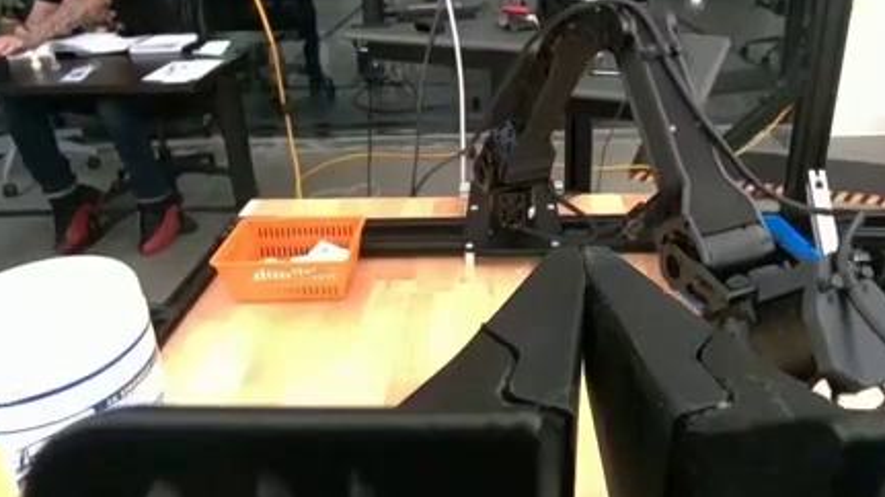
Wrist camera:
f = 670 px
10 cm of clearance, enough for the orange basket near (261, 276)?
No.
